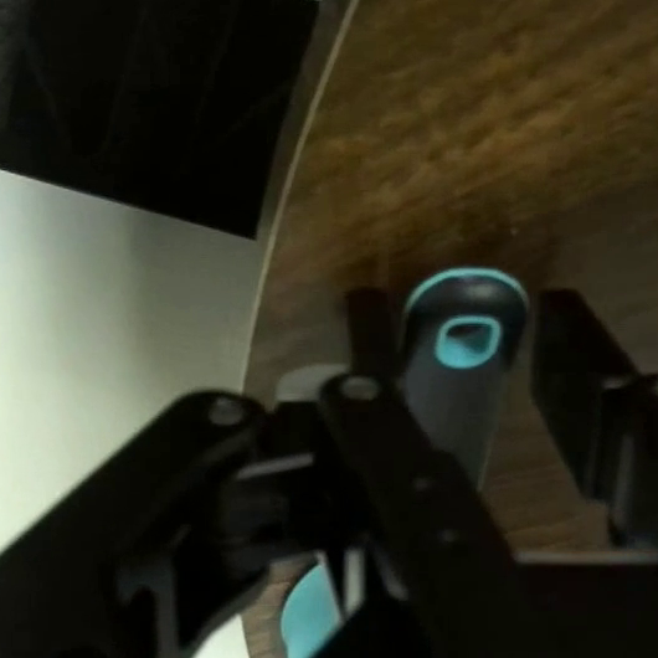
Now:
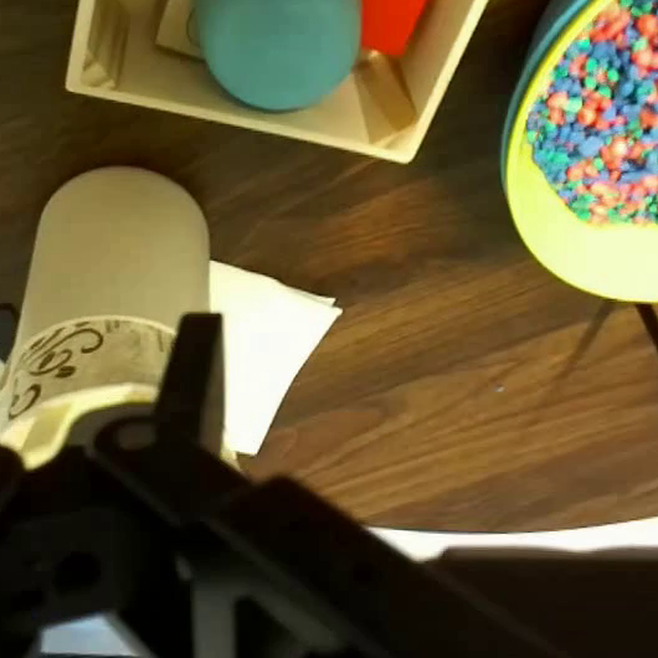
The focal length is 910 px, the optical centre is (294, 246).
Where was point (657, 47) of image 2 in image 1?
out of view
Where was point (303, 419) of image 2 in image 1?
out of view
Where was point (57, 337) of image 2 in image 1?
out of view
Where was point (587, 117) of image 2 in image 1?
out of view
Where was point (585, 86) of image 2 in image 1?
out of view
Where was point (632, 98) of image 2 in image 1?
out of view
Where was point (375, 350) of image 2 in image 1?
out of view
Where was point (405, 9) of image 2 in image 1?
out of view
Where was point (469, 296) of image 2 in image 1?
out of view
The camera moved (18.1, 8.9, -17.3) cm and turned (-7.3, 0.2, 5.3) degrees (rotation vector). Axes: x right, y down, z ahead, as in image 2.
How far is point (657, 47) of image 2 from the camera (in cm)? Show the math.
In image 1: out of view, so can't triangulate
Estimated depth ≈ 37.9 cm
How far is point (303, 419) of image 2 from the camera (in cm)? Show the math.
In image 1: out of view, so can't triangulate
Estimated depth ≈ 55.7 cm
